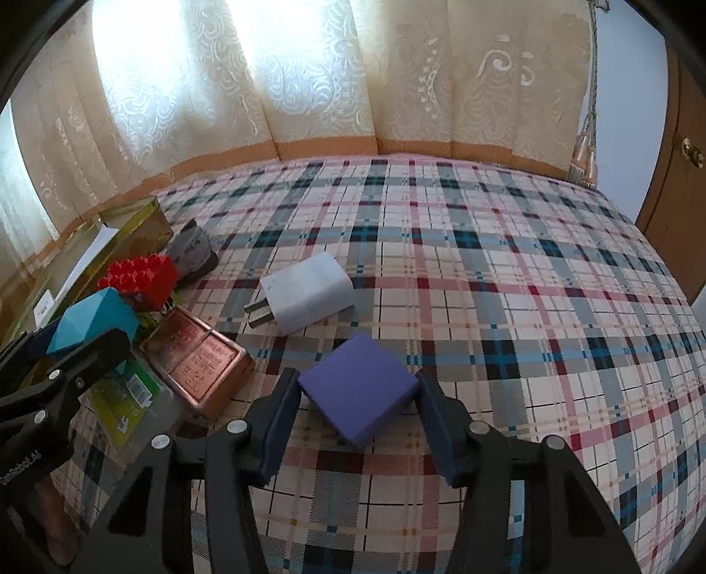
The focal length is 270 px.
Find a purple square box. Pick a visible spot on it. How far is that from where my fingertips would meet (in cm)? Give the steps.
Where the fingertips would meet: pixel (358, 379), depth ≈ 12.9 cm
Purple square box: pixel (358, 387), depth ≈ 10.7 cm
Forward = object depth − fingertip depth = 10.7 − 12.9 = -2.2 cm
Right of the fingertips ≈ 0.0 cm
Down from the fingertips ≈ -0.3 cm
Distance = √(forward² + right² + down²) = √((-2.2)² + 0.0² + (-0.3)²) = 2.2 cm
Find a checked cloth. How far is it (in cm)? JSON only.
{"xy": [516, 285], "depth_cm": 16.6}
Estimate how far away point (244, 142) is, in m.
0.325
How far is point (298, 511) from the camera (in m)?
0.091
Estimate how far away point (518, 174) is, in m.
0.291
